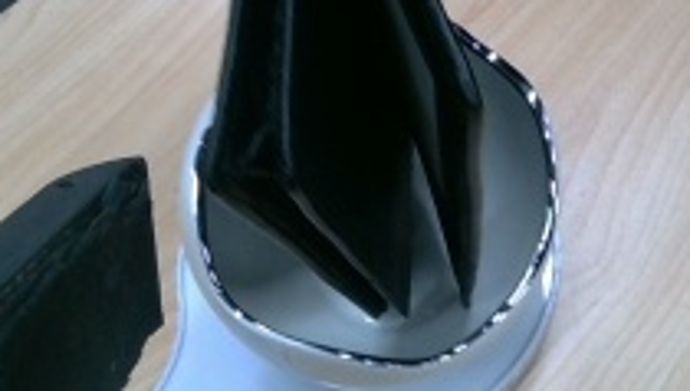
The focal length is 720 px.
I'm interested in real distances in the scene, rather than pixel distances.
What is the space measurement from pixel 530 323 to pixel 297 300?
9.4cm

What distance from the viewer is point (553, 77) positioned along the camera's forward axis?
1.161 ft

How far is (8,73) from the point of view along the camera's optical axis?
41.8 centimetres

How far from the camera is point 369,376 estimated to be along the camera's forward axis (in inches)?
9.09

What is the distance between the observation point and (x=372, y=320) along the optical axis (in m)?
0.286

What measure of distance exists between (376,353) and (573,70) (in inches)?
6.98

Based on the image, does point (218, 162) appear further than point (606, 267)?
No

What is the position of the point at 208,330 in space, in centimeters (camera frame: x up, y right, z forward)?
(-5.6, -5.7, 30.9)

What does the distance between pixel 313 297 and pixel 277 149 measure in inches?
7.06

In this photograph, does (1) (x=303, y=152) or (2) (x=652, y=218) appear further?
(2) (x=652, y=218)

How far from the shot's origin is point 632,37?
0.357m

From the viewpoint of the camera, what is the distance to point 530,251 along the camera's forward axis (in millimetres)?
249

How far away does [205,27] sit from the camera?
0.410 m

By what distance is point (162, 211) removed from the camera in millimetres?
357

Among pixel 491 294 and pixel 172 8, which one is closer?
pixel 491 294

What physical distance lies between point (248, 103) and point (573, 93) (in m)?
0.259

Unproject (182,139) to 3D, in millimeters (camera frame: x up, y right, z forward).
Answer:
(29, -84, 375)
